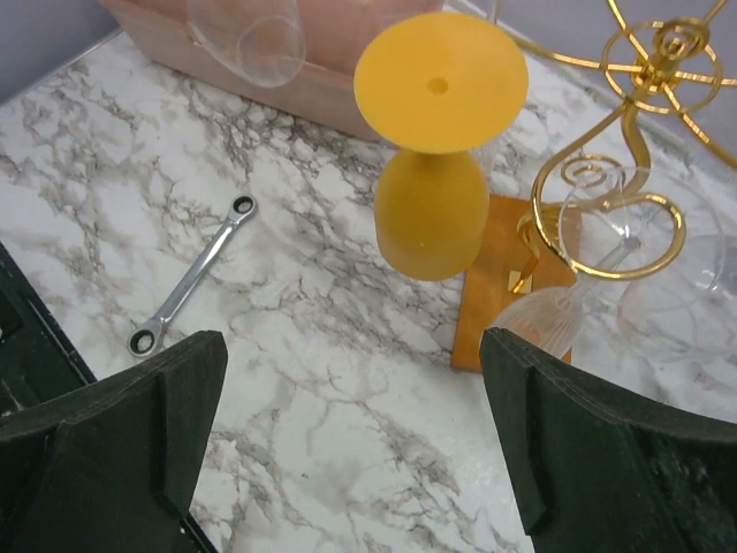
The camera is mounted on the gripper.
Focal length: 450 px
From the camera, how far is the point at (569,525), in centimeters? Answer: 8.6 cm.
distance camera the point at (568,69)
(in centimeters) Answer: 63.7 cm.
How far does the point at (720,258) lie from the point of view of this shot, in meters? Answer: 0.516 m.
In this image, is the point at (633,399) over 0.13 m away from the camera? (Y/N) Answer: N.
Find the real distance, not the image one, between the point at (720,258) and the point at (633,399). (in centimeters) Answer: 55.8 cm.
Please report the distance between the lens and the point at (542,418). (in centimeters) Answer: 9.9 cm.
